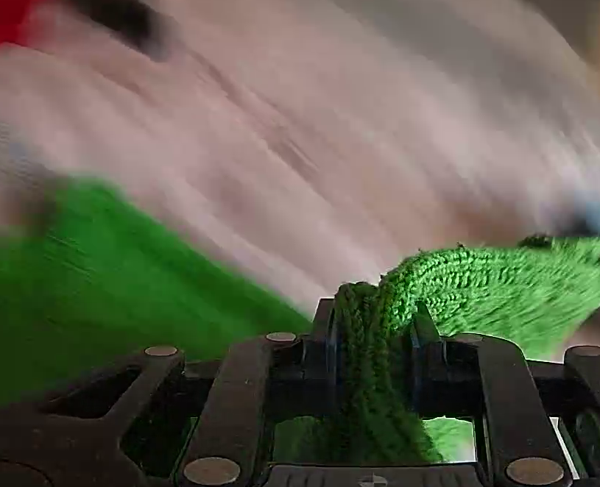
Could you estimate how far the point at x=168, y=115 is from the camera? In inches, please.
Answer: 20.8 inches
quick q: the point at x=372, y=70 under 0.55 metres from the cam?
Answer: no
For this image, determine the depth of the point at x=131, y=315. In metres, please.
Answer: 0.296 metres
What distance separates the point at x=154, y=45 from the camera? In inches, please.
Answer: 24.1 inches
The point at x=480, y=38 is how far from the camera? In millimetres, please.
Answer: 1351 millimetres
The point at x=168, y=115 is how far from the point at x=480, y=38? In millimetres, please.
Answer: 1114 millimetres
